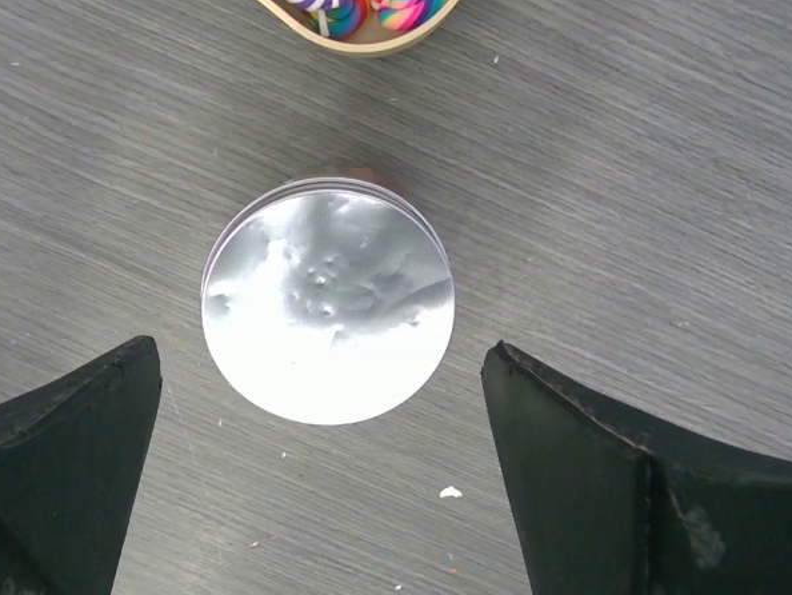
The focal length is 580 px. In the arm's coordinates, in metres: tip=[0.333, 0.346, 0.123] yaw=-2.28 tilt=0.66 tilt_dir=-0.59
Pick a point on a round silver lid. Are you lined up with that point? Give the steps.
Round silver lid: pixel (328, 300)
Spot straight below the gripper: (333, 310)
Gap right in the picture ~ -0.002 m
Gap up in the picture ~ 0.004 m
Picture right, in the arm's axes = (cos(yaw), sin(yaw)) = (cos(-2.28), sin(-2.28)) = (-0.651, -0.759)
Picture up, in the arm's axes = (-sin(yaw), cos(yaw)) = (0.759, -0.651)
Move = gap right * picture right + gap up * picture up = -0.002 * (-0.651, -0.759) + 0.004 * (0.759, -0.651) = (0.004, -0.001) m
Target = tip + move = (0.333, 0.346) + (0.004, -0.001) = (0.337, 0.345) m
Length of the move = sqrt(0.004**2 + (-0.001)**2) = 0.004 m
Lined up (within 0.02 m)? 0.004 < 0.02, so yes
